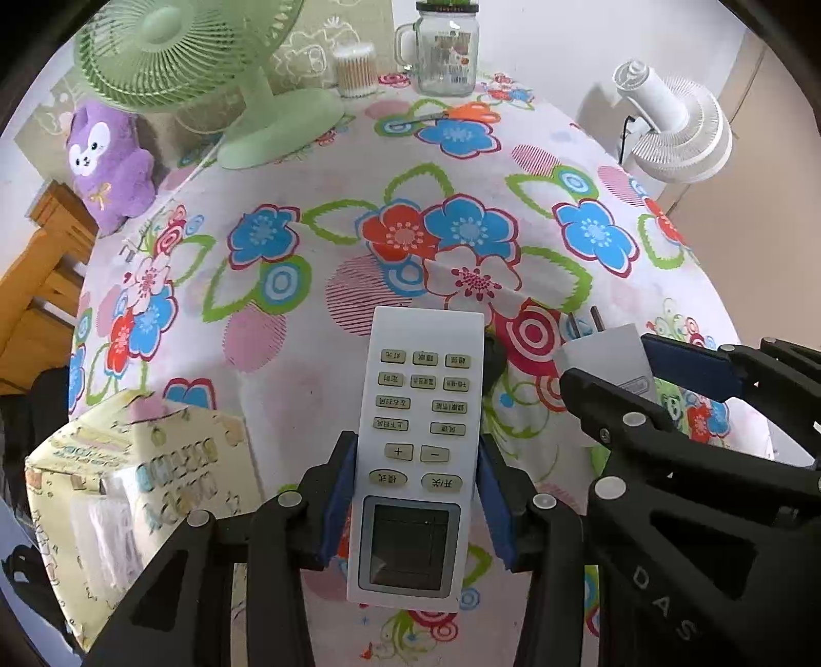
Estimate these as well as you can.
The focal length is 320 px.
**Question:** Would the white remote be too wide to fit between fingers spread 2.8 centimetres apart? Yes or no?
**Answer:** Yes.

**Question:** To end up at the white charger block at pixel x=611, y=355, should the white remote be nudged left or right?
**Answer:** right

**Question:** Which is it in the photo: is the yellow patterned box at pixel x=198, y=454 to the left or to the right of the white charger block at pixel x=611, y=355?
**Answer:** left

